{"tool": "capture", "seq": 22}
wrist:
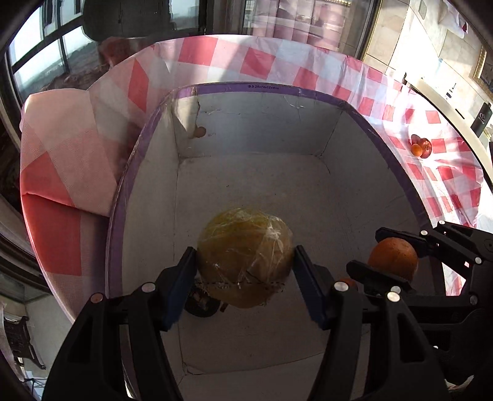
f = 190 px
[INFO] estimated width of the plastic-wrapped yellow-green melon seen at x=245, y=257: 5.4cm
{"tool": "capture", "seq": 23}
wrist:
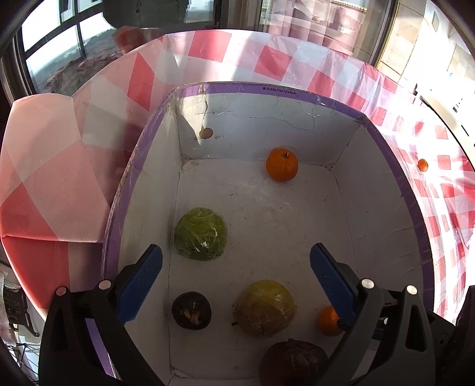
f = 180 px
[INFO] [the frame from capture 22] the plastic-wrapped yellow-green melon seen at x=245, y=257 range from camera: 9.3cm
